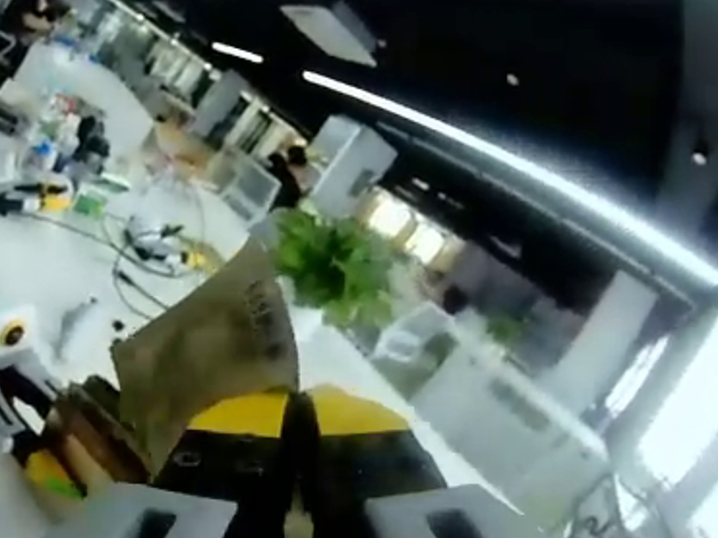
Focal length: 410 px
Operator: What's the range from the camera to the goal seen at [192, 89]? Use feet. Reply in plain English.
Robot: I can't see the goal here.
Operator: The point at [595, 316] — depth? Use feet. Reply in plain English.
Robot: The camera sees the point at [595, 316] at a depth of 15.5 feet.
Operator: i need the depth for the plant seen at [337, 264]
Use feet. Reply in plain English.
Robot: The depth of the plant seen at [337, 264] is 3.1 feet.
